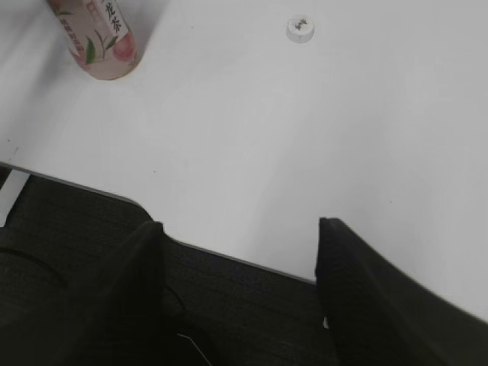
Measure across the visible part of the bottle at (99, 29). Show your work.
Actual size ≈ 5.7 cm
Endpoints: (67, 45), (123, 19)
Size in pixels = √((123 − 67)² + (45 − 19)²) = 62 px
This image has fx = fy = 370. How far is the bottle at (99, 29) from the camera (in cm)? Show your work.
Depth = focal length × actual size ÷ size in pixels = 370 × 5.7 ÷ 62 = 34.0 cm
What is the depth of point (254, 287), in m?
1.07
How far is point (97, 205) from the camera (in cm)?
120.2
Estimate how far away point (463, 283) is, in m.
0.31
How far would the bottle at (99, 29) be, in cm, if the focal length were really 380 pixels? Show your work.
Depth = focal length × actual size ÷ size in pixels = 380 × 5.7 ÷ 62 = 34.9 cm
